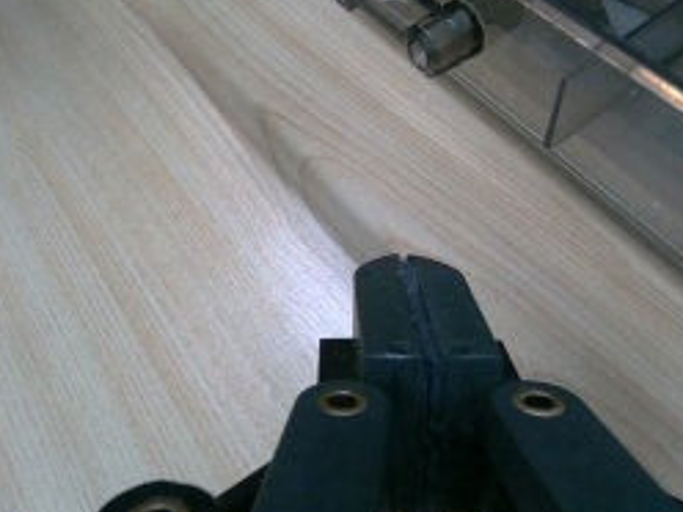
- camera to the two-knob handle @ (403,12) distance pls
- 0.113 meters
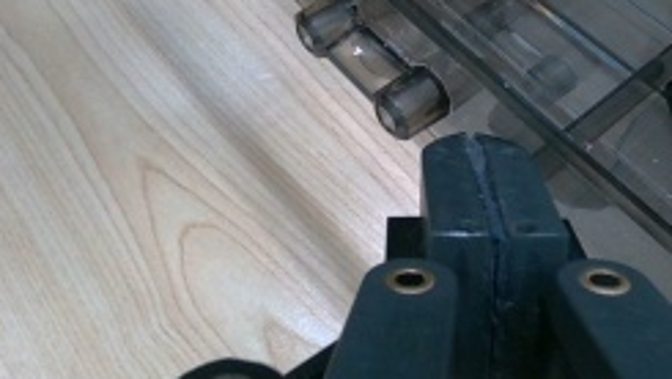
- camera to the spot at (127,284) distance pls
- 0.193 meters
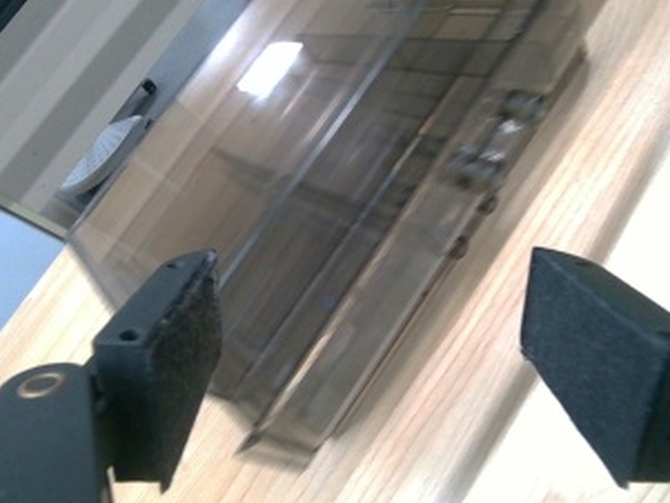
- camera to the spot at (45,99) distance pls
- 1.246 meters
